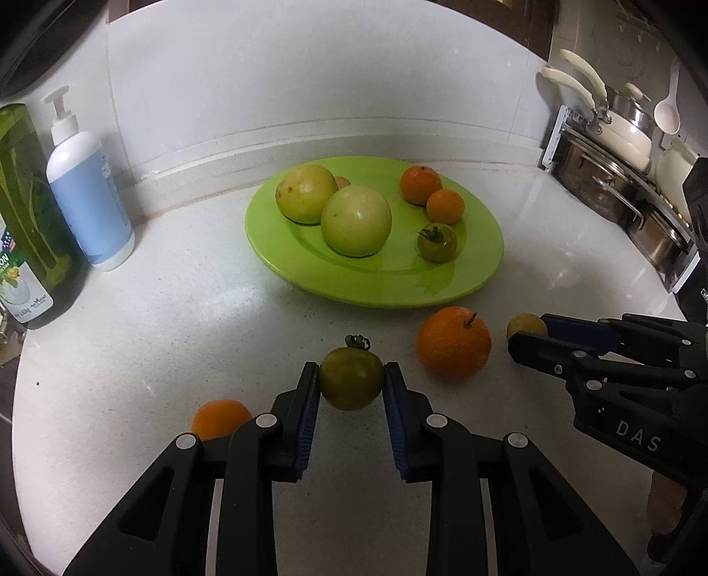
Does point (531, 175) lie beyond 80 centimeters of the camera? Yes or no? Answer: No.
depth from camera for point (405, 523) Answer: The camera is 9.4 centimeters from point (405, 523).
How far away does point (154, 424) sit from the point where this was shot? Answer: The depth is 11.3 centimeters.
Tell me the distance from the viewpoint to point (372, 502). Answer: 10.2 centimeters, roughly.
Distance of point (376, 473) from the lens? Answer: About 11.1 centimeters from the camera.
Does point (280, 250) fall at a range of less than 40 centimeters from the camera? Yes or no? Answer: Yes.
